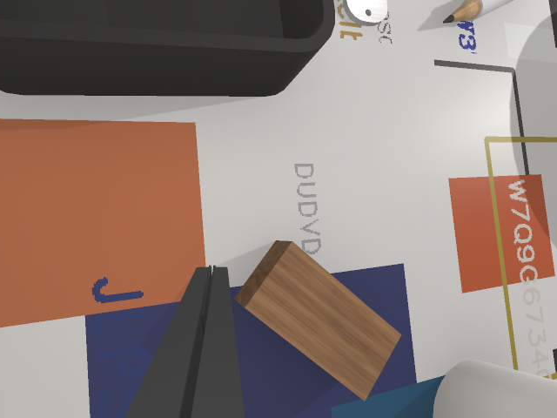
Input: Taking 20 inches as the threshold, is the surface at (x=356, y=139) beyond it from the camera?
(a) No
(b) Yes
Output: (a)
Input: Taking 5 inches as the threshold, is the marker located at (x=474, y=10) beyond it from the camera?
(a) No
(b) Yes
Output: (b)
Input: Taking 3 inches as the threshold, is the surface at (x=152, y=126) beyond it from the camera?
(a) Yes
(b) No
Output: (a)
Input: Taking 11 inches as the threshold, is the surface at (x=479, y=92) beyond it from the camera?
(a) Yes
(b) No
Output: (b)
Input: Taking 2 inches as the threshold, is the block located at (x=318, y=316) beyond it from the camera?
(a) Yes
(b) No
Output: (a)
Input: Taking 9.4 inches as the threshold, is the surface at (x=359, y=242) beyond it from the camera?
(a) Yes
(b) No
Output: (b)
